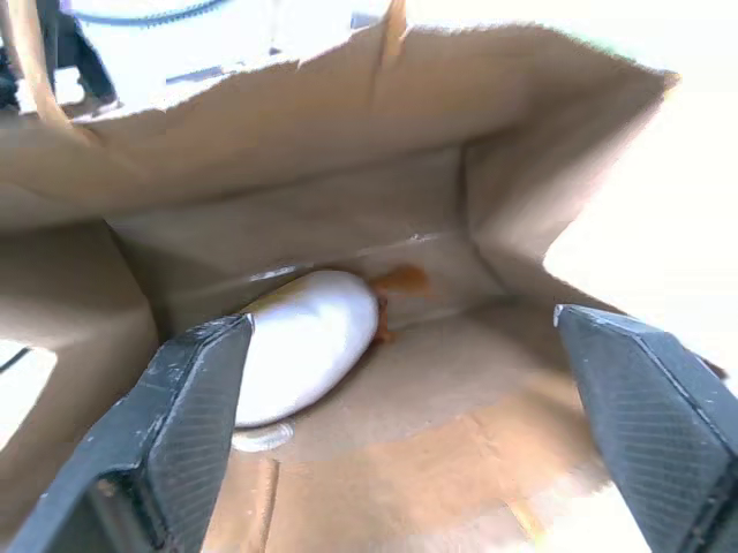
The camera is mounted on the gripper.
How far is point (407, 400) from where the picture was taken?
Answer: 20.6 cm
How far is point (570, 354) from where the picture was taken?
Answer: 9.8 cm
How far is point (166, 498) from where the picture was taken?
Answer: 6.2 cm
